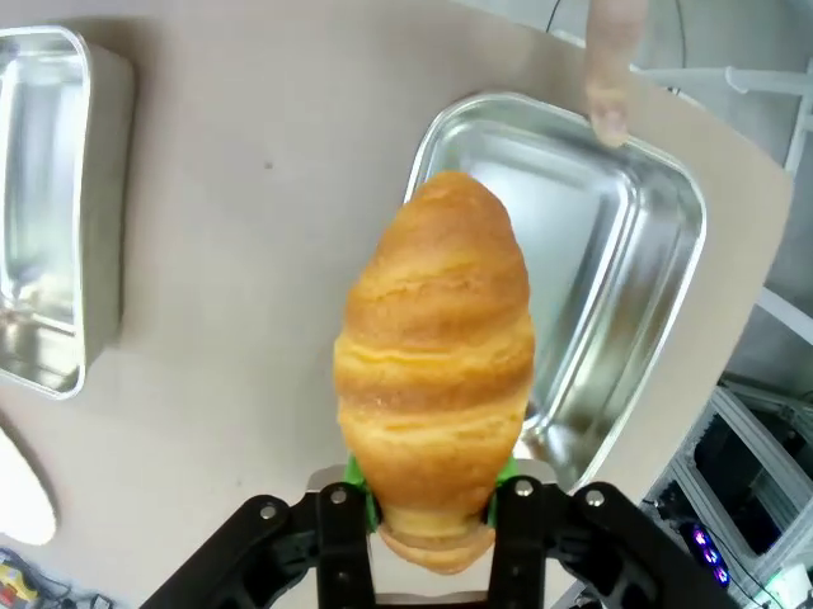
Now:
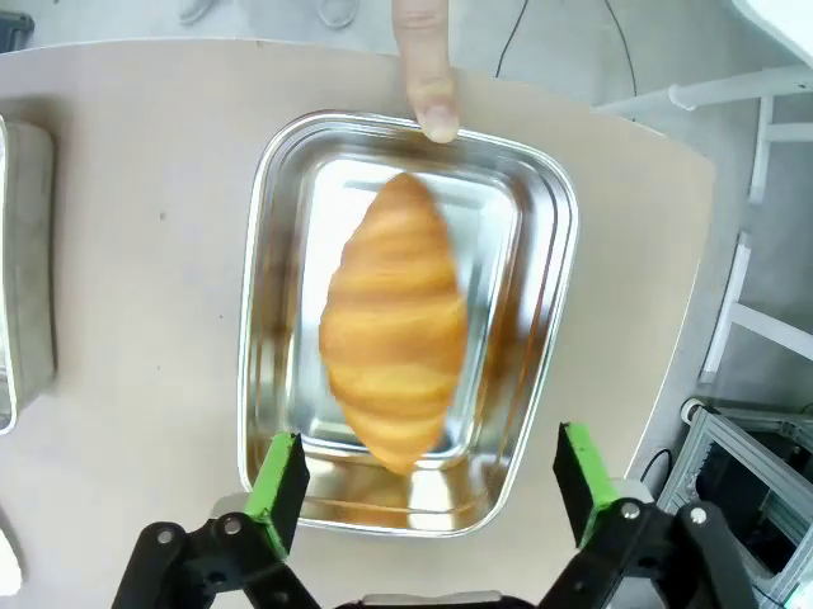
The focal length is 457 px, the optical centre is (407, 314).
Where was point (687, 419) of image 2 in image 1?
hidden
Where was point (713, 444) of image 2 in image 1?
[716, 416]
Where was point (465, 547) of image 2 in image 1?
hidden
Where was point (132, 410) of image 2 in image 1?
[210, 364]
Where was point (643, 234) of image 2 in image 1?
[730, 237]
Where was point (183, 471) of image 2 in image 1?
[259, 426]
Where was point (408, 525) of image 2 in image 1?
hidden
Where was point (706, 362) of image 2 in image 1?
hidden
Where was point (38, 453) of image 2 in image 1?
[90, 404]
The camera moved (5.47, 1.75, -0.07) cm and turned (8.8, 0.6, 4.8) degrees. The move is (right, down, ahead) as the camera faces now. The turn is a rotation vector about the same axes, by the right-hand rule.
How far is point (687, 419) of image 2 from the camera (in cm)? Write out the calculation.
In image 1: hidden, so can't triangulate
Depth by eye ≈ 125.8 cm
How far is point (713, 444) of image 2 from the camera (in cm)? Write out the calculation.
In image 1: (716, 416)
Lens distortion: too large to triangulate
Depth by eye ≈ 114.2 cm
